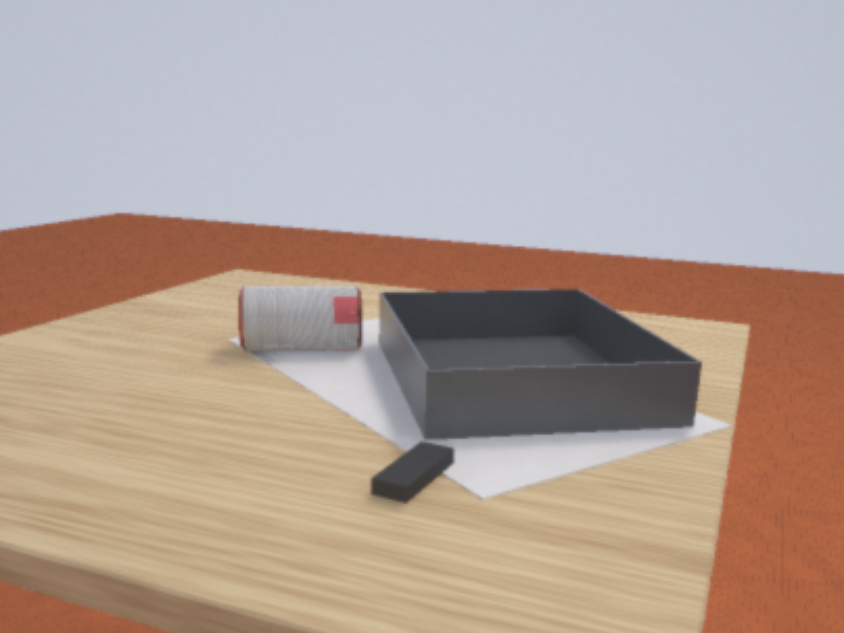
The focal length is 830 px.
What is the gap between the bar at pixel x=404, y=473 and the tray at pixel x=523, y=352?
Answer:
~0.031 m.
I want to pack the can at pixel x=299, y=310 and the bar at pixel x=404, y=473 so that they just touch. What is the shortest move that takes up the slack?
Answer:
~0.254 m.
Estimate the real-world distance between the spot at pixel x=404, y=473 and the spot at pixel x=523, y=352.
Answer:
~0.345 m.
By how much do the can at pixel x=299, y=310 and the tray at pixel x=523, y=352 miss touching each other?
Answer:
~0.020 m.
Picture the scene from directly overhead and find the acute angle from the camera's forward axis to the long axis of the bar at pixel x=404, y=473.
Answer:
~27°.
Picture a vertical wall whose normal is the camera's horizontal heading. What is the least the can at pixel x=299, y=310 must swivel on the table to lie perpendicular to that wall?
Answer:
~83°.
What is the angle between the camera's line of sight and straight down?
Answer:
~76°.
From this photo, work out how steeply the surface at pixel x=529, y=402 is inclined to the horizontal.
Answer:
~90°.
